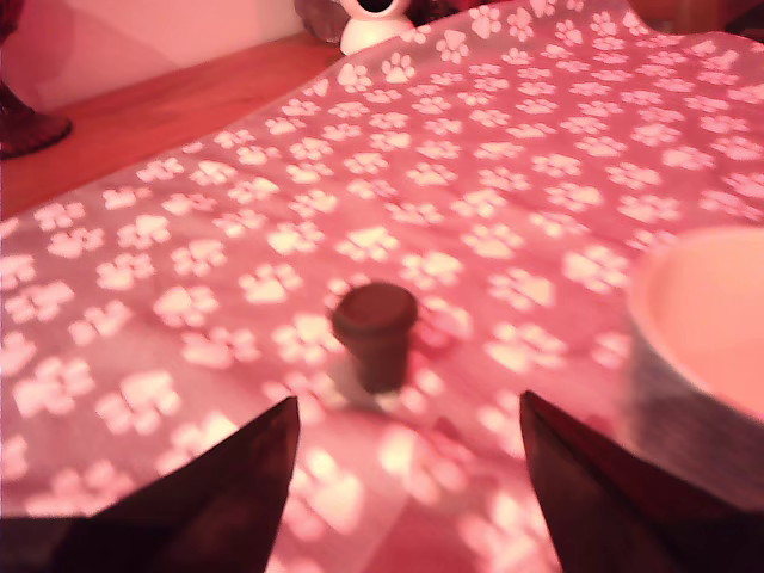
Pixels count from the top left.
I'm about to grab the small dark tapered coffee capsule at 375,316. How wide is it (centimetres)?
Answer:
2.9 cm
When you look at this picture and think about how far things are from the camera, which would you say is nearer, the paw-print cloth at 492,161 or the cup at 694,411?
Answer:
the cup
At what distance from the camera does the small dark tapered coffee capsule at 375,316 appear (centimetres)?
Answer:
20.0 cm
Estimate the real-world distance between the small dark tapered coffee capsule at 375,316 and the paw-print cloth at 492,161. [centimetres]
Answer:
22.6 cm
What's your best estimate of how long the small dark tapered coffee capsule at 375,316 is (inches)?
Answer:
1.7 in
